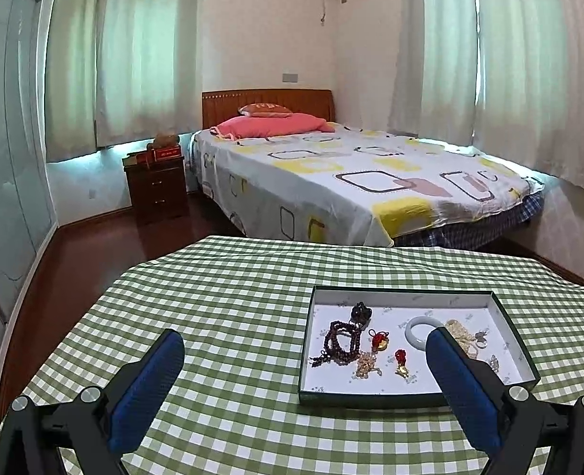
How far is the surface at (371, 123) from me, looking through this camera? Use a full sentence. Along the camera's viewing axis, the surface at (371, 123) is 2.501 meters out.
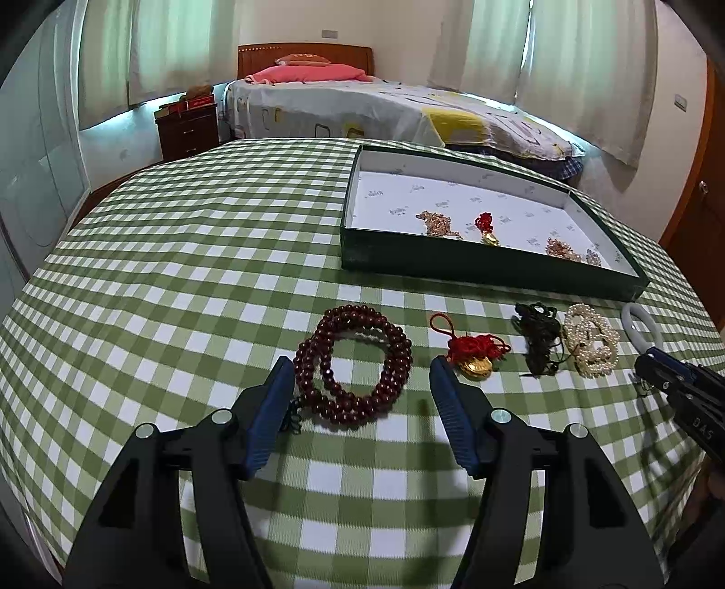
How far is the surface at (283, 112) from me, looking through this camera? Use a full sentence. Along the camera's viewing axis, the surface at (283, 112) is 0.953 meters out.
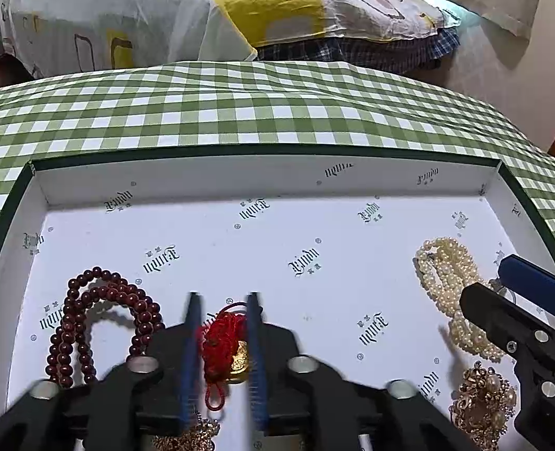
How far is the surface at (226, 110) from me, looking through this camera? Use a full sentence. Along the camera's viewing axis, the surface at (226, 110) is 0.241 meters out.
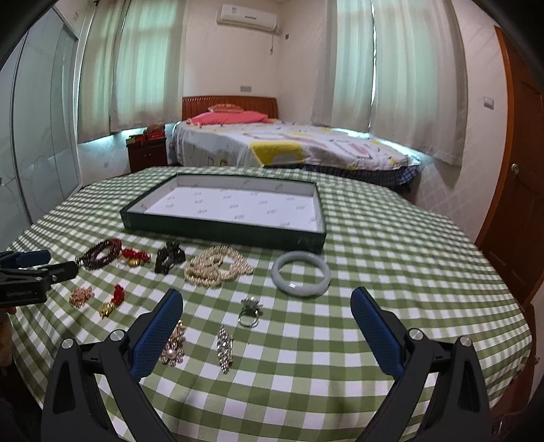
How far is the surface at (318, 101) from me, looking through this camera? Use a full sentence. Along the camera's viewing axis, the surface at (318, 101) is 1.916 meters out.
